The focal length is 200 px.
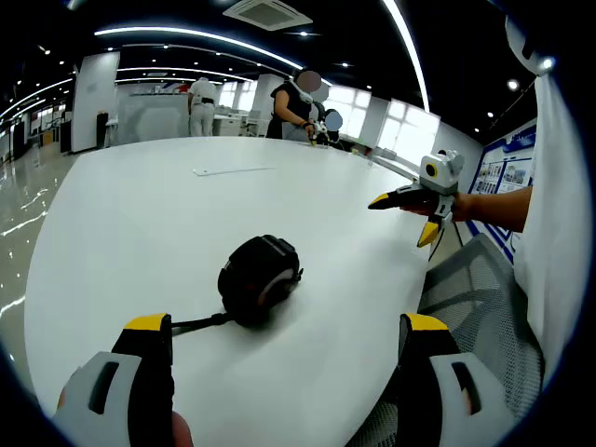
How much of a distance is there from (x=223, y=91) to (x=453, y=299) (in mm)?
8307

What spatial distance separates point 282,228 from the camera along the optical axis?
0.380m

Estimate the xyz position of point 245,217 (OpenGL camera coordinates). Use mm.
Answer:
(-95, 16, -379)

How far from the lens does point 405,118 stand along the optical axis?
4495mm

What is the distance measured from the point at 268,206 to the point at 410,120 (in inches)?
240.03

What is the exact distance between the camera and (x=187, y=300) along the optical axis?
0.648 ft

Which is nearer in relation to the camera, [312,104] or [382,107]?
[312,104]

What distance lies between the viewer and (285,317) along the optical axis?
0.218m

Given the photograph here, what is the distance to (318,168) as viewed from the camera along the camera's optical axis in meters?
0.908

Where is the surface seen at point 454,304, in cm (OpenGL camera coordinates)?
(27.5, -13.4, -23.1)

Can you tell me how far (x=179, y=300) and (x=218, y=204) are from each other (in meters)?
0.245

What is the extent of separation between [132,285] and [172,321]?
82 mm

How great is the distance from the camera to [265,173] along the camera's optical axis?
0.638 metres

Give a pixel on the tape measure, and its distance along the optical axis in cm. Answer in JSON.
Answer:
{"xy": [259, 277], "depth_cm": 16.0}

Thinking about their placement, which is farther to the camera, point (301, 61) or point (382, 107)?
point (382, 107)

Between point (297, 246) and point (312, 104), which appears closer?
point (297, 246)

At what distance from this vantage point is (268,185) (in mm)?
553

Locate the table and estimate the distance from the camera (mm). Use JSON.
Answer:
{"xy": [279, 200], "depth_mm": 483}

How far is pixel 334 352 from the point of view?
7.42 inches
